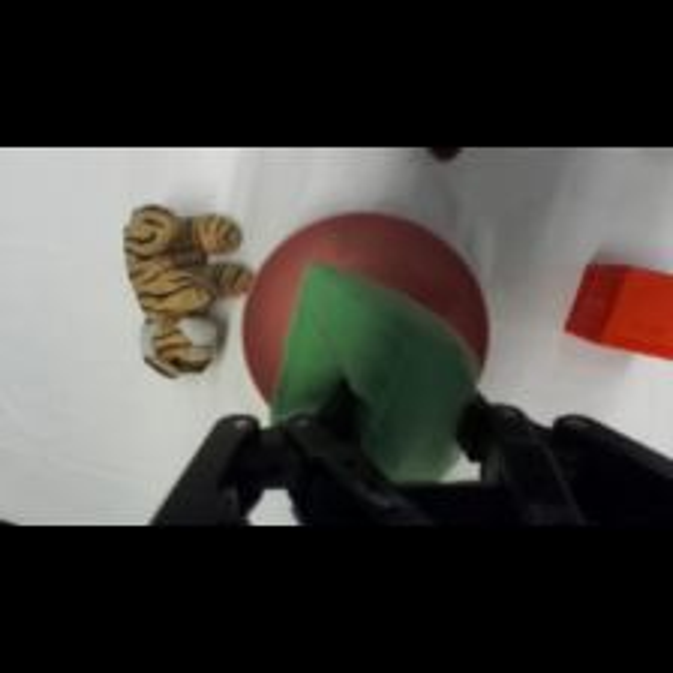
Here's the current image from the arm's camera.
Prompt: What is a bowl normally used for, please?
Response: Holding food or other items

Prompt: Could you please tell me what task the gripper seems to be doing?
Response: It seems to be moving a green cloth over a red bowl, either placing it or picking it up.

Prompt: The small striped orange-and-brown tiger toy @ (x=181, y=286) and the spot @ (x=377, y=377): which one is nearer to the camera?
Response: Measured from the camera, the closer of the small striped orange-and-brown tiger toy @ (x=181, y=286) and the spot @ (x=377, y=377) is the spot @ (x=377, y=377).

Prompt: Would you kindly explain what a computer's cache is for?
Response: A cache keeps frequently used data close at hand so that it can be accessed more quickly.

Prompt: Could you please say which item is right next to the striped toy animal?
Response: The round red bowl is right next to the striped toy animal.

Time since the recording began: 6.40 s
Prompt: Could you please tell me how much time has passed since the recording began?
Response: 6.40 s

